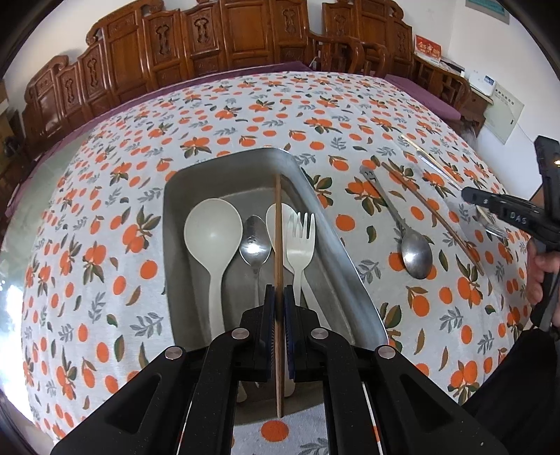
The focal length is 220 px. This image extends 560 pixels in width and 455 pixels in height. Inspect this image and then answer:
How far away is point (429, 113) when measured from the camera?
0.42 metres

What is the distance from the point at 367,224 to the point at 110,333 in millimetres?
292

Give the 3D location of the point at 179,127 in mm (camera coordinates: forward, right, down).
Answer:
(334, -189, -208)

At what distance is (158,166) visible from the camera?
27.3cm

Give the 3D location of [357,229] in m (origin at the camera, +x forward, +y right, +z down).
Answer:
(0.212, 0.080, -0.009)

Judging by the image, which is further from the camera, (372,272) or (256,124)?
(256,124)

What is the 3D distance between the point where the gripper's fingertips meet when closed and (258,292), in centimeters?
5.0

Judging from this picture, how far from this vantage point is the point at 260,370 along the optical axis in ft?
0.21

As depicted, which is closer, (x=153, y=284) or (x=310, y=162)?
(x=153, y=284)

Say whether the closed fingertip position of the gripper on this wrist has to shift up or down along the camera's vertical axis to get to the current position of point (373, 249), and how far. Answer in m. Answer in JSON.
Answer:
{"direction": "up", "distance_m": 0.024}

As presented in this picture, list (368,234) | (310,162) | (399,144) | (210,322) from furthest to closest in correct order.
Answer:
1. (399,144)
2. (310,162)
3. (368,234)
4. (210,322)

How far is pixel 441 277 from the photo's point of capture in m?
0.18

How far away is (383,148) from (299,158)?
146 millimetres

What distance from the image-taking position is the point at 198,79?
835 mm

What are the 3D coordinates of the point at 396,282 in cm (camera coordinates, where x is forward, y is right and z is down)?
(18.1, 11.1, 4.2)

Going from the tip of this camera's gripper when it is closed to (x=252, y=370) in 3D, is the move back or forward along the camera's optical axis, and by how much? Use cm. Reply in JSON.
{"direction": "back", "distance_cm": 6.5}

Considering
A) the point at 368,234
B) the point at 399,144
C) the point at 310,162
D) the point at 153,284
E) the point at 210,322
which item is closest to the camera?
the point at 210,322

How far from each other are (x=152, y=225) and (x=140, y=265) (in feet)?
0.16

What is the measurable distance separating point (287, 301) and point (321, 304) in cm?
7.5

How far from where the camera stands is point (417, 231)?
19.6cm

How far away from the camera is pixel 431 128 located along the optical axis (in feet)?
1.19

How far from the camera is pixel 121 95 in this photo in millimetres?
789

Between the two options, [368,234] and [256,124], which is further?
[256,124]

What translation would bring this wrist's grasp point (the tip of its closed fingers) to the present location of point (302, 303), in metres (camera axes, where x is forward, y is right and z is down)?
(0.042, 0.019, 0.019)

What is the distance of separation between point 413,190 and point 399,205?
1.66 inches

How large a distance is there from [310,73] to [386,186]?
512 millimetres

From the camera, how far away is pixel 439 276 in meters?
0.18
